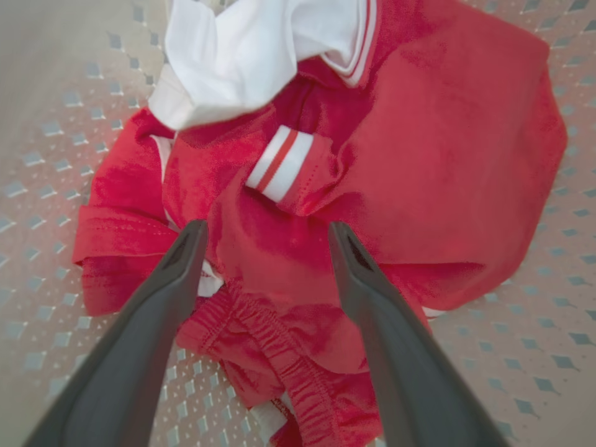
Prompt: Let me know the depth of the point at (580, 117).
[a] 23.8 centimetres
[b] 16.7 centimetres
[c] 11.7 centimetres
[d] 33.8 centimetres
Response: [b] 16.7 centimetres

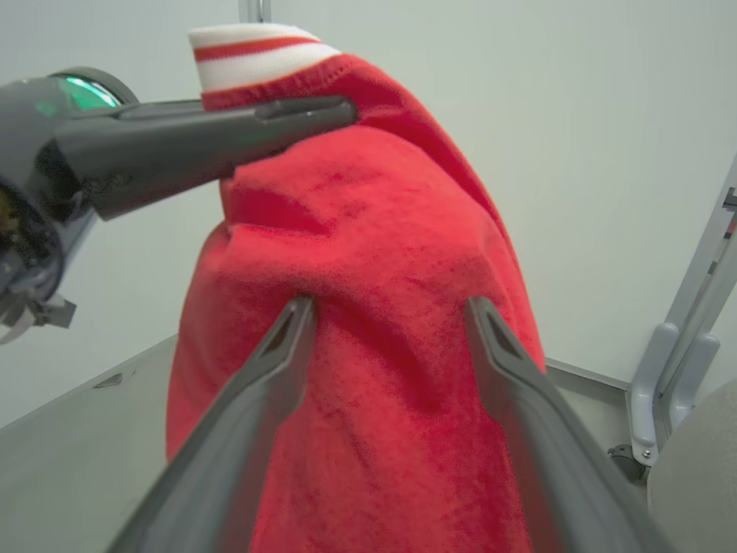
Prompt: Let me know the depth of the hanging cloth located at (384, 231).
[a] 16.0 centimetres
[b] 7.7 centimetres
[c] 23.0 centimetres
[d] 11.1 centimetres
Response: [d] 11.1 centimetres

